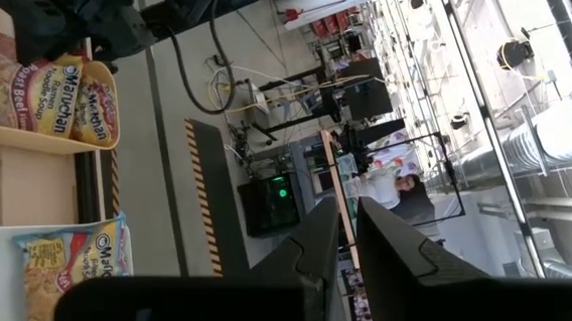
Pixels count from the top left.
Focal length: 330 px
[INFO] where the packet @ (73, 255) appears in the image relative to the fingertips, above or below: below
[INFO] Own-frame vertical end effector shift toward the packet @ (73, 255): down
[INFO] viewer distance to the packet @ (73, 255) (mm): 400
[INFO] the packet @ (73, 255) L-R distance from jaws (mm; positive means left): 316
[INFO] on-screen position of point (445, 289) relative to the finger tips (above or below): below
